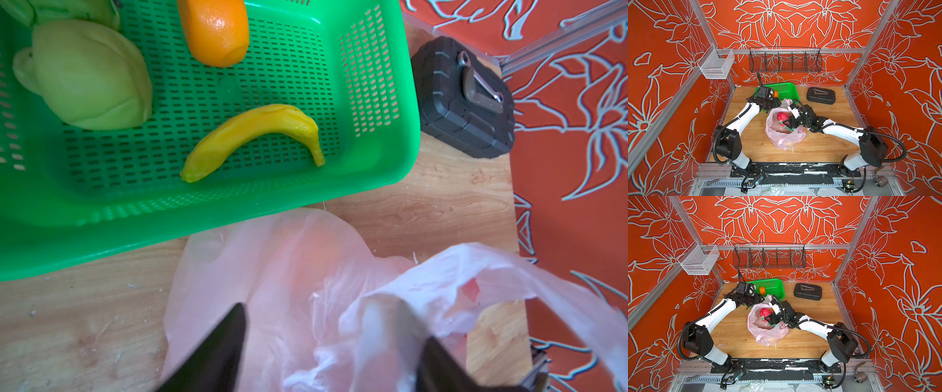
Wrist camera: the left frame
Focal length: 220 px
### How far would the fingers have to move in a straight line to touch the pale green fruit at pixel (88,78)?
approximately 202 mm

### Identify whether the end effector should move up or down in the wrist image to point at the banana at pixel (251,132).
up

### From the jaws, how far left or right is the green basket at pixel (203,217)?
left: 73 mm

